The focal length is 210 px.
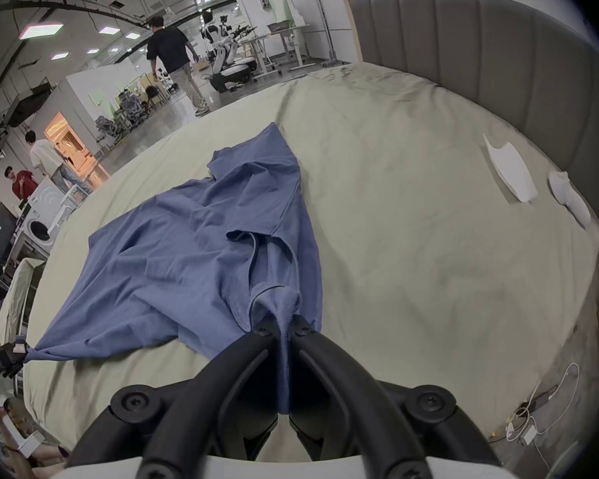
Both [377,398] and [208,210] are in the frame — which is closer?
[377,398]

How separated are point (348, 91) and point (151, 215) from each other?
2.073 ft

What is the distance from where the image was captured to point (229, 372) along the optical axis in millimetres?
60

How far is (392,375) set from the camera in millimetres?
158

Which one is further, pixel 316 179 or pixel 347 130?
pixel 347 130

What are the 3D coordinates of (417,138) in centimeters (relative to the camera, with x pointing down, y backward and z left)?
(-18.9, -33.1, -23.0)

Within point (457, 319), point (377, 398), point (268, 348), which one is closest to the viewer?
point (377, 398)

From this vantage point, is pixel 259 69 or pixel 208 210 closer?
pixel 208 210

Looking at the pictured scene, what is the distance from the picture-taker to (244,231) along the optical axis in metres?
0.247

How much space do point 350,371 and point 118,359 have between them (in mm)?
365

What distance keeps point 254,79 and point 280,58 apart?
166.1cm

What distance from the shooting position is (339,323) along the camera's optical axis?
201mm

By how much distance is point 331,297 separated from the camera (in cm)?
21.8

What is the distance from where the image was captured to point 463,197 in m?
0.242

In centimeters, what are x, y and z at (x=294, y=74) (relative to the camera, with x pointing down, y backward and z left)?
(-250.0, -251.9, 2.7)

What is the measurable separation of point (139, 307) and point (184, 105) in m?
4.887

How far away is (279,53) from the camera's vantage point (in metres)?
3.594

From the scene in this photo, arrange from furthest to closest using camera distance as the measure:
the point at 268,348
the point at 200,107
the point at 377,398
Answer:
1. the point at 200,107
2. the point at 268,348
3. the point at 377,398

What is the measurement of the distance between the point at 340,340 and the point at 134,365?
289 millimetres

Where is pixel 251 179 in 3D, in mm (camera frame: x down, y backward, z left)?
(-97, -320, 77)

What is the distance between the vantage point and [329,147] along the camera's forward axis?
36.8cm

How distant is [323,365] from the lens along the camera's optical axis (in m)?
0.068

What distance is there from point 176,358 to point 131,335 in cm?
8.9
